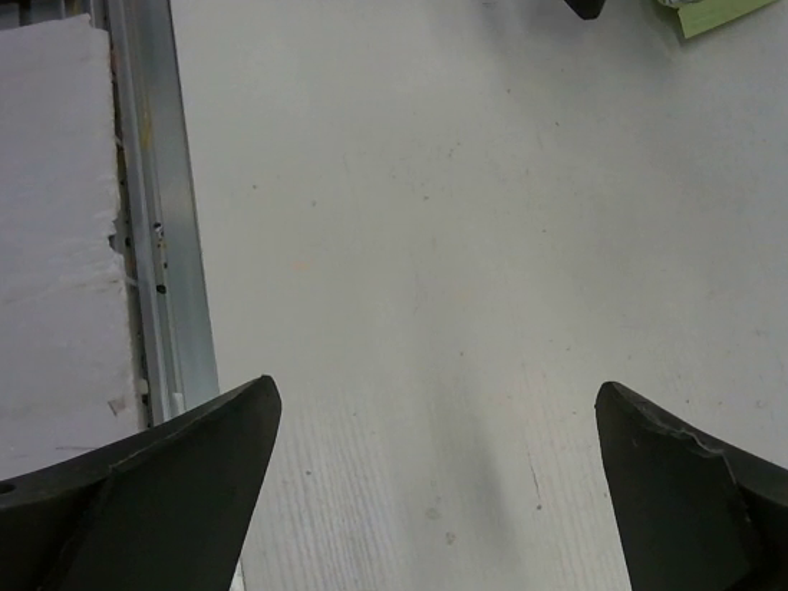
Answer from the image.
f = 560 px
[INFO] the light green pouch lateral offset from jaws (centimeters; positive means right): 15.7
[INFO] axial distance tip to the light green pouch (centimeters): 29.5
